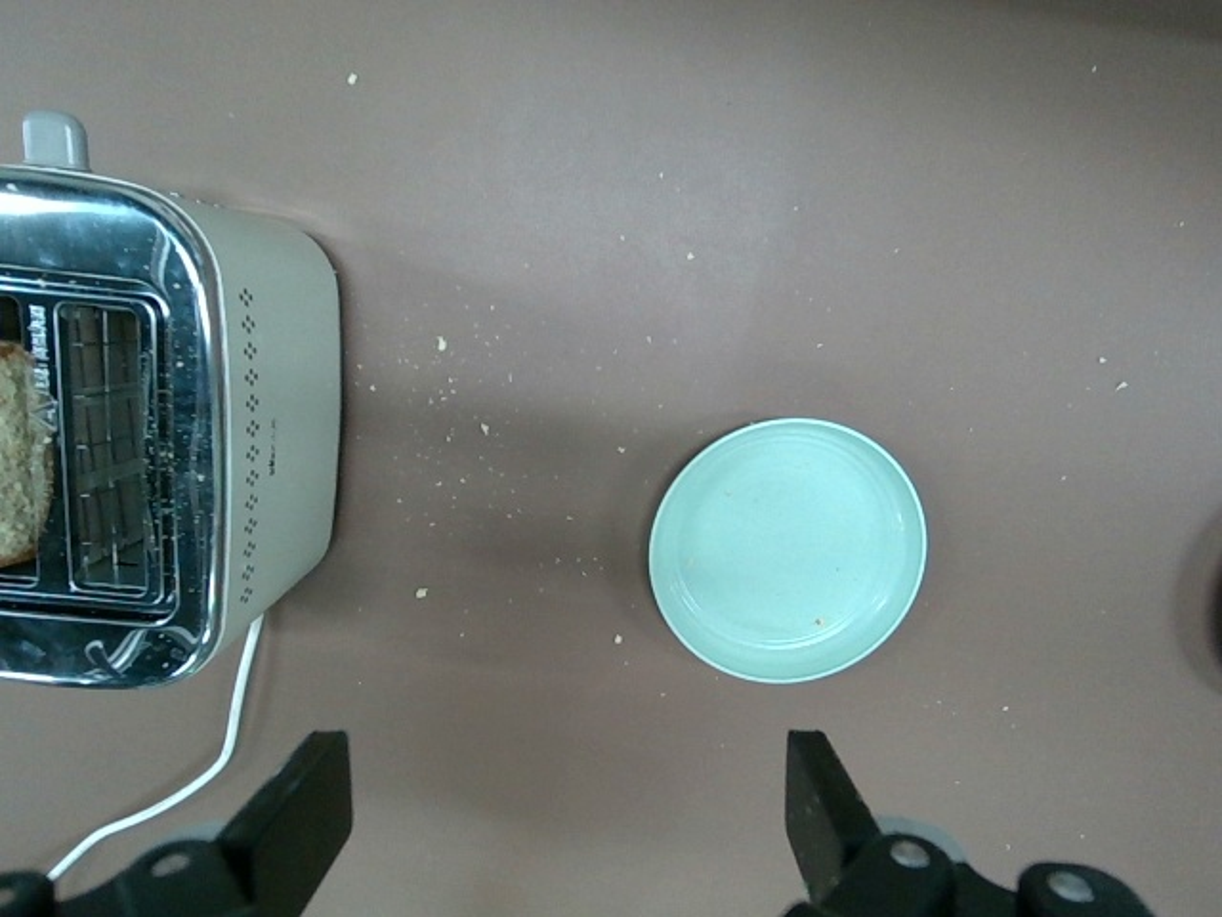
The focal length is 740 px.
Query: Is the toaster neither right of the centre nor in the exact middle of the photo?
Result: yes
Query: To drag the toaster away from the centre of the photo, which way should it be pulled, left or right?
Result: left
